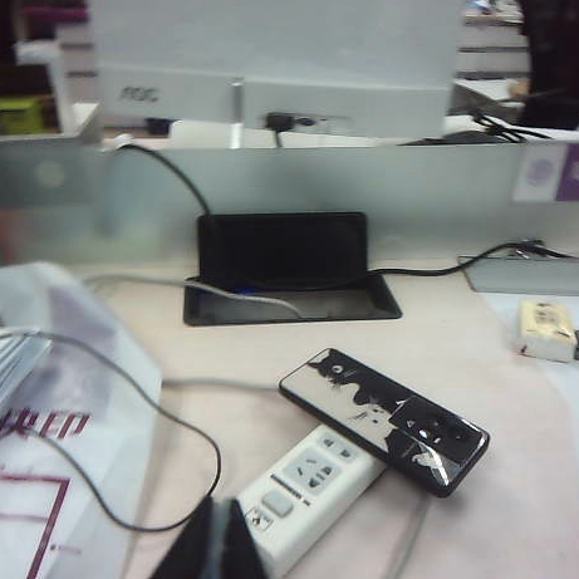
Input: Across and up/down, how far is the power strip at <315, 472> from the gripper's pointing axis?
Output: right: 3.8cm, down: 26.4cm
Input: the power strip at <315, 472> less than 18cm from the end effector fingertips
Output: no
